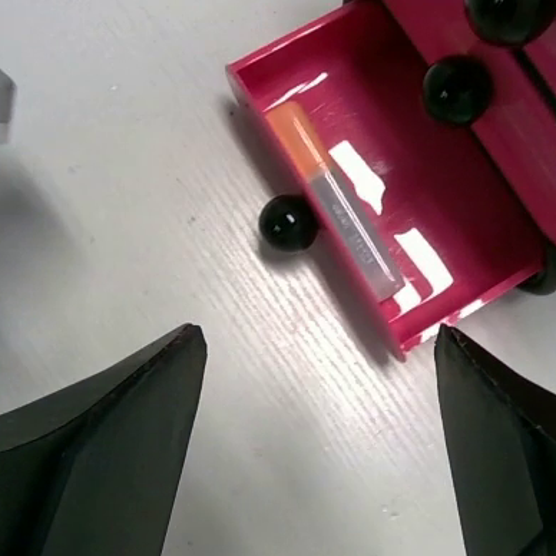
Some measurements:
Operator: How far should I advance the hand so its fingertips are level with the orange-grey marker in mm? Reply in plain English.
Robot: 136 mm more.
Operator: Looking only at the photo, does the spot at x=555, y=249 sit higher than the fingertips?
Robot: Yes.
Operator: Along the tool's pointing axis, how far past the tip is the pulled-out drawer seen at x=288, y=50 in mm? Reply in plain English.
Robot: I'd say 200 mm.
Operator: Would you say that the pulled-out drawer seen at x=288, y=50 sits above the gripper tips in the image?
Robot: Yes.
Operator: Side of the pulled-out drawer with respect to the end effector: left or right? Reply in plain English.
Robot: Confirmed: left.
